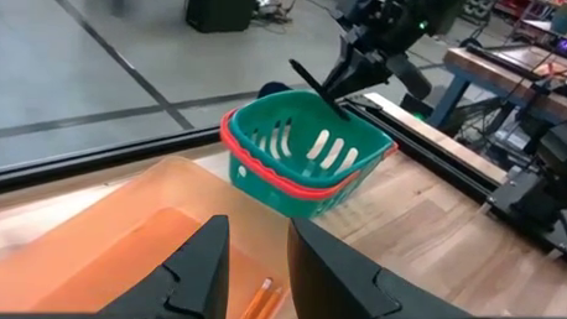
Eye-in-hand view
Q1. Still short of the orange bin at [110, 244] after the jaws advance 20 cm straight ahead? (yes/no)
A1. yes

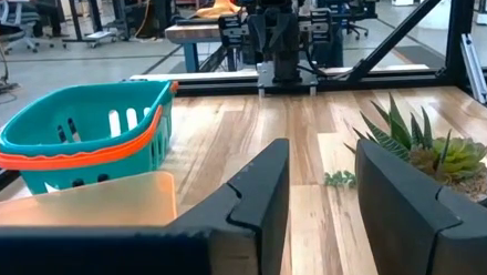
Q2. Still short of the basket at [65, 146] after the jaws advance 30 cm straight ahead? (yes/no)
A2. no

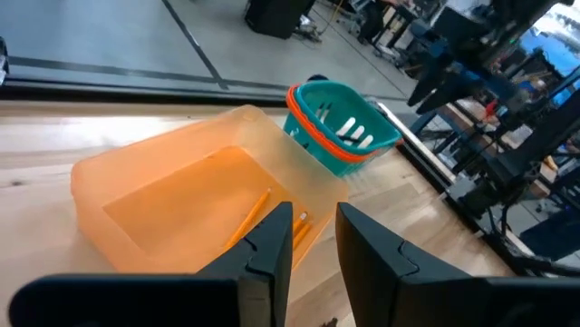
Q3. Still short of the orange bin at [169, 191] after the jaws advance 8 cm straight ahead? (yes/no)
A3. yes

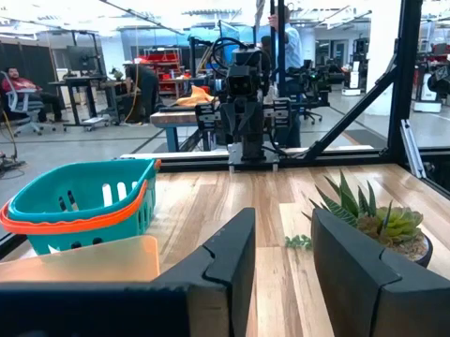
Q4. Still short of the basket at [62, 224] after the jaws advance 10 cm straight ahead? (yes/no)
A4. yes

